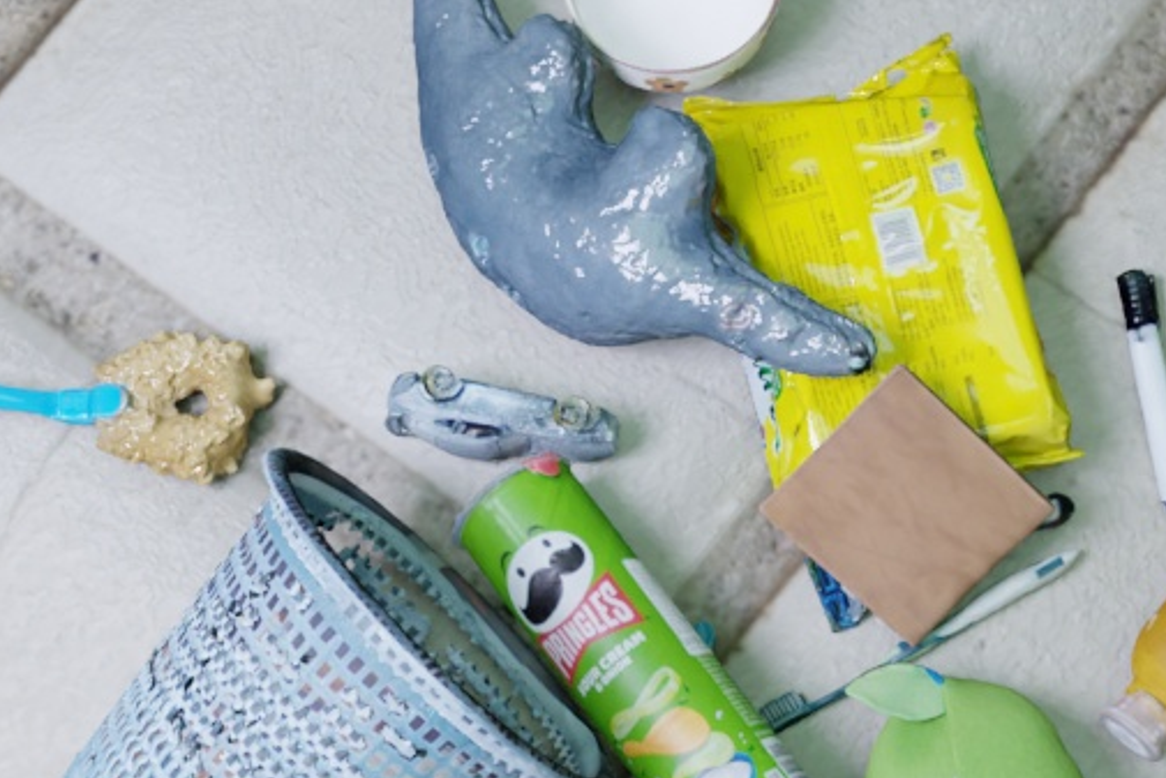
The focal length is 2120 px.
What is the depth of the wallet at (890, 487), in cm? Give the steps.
Endpoints: (831, 433), (983, 579)
Real size ≈ 10.4 cm
Size in pixels = √((983 - 831)² + (579 - 433)²) = 211 px
Distance = focal length × real size / size in pixels = 2120 × 10.4 / 211 = 104.5 cm
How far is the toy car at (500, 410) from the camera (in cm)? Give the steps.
Endpoints: (387, 397), (616, 449)
Real size ≈ 12.0 cm
Size in pixels = √((616 - 387)² + (449 - 397)²) = 235 px
Distance = focal length × real size / size in pixels = 2120 × 12.0 / 235 = 108.3 cm
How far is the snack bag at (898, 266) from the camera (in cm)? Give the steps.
Endpoints: (933, 39), (1041, 468)
Real size ≈ 22.8 cm
Size in pixels = √((1041 - 933)² + (468 - 39)²) = 442 px
Distance = focal length × real size / size in pixels = 2120 × 22.8 / 442 = 109.4 cm
